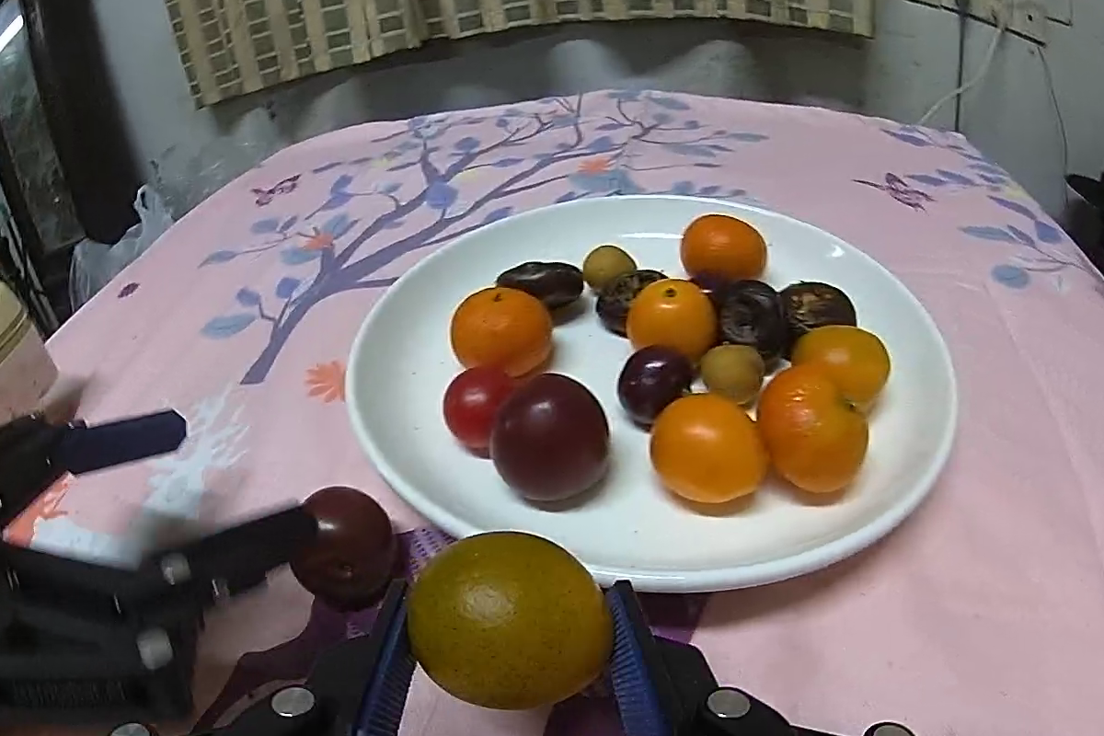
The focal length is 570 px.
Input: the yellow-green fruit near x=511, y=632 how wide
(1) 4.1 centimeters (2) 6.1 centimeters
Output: 1
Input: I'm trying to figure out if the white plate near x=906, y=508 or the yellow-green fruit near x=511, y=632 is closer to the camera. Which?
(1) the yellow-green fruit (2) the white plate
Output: 1
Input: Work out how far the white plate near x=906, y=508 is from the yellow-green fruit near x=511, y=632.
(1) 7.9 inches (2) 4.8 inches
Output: 2
